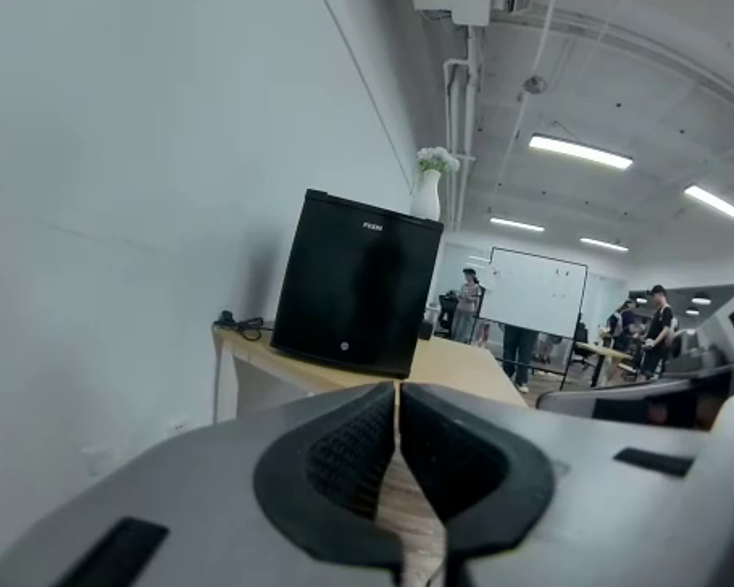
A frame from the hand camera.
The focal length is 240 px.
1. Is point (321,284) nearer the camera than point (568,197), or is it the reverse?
Point (321,284).
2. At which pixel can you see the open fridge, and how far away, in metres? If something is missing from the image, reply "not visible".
not visible
